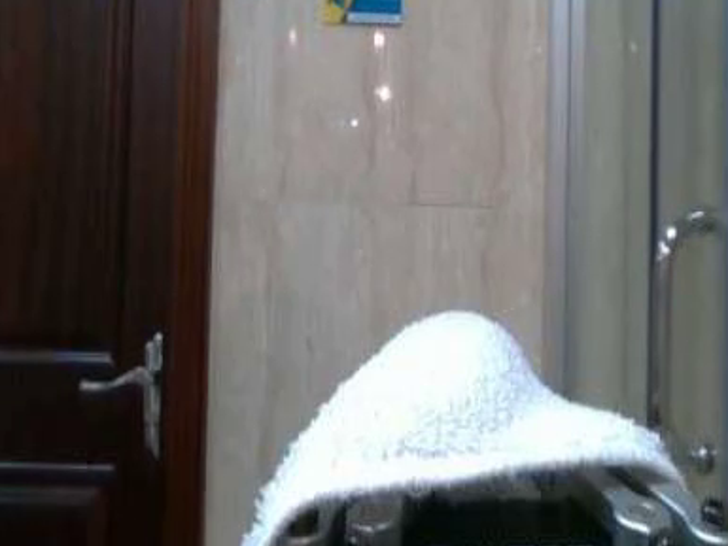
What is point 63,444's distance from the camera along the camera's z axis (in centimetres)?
112.3

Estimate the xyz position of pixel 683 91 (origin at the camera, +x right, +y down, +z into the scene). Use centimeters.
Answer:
(27.8, -11.8, 49.7)

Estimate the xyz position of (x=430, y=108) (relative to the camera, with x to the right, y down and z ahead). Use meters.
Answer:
(0.104, -0.191, 0.945)

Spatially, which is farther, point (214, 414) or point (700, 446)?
point (214, 414)

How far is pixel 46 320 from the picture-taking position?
3.698ft

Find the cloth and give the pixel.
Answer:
(439, 416)

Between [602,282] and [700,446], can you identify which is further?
[602,282]

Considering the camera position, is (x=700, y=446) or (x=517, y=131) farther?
(x=517, y=131)

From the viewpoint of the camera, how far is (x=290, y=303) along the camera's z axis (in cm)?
97.4

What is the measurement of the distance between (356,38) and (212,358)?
42.9cm

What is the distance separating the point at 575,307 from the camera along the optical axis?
87.8 centimetres

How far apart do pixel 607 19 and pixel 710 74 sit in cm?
45.5

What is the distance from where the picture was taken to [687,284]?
47.6 cm

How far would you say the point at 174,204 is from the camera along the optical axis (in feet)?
3.237

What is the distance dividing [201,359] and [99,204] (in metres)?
0.307

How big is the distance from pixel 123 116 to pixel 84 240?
6.75 inches

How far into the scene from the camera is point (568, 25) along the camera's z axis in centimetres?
88.6

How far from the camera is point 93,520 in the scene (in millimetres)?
1117
